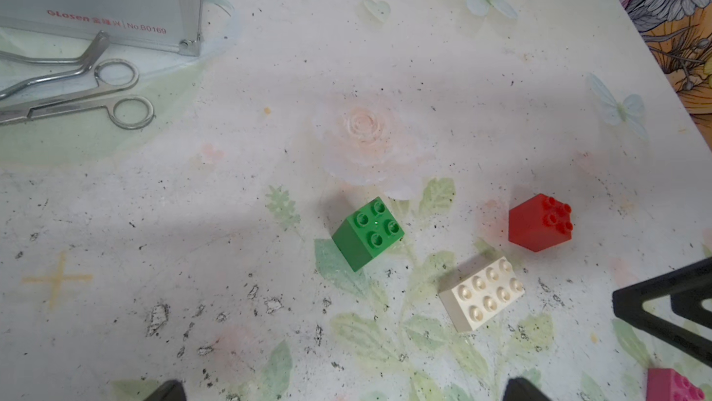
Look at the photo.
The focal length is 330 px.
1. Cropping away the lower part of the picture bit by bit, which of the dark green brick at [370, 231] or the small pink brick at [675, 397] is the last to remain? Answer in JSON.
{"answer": "the dark green brick"}
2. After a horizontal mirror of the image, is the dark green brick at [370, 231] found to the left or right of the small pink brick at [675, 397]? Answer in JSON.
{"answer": "right"}
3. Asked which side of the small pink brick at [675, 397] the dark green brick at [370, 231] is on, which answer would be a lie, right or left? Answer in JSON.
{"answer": "right"}
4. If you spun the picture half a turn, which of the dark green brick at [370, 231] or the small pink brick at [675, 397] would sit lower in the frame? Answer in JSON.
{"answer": "the dark green brick"}
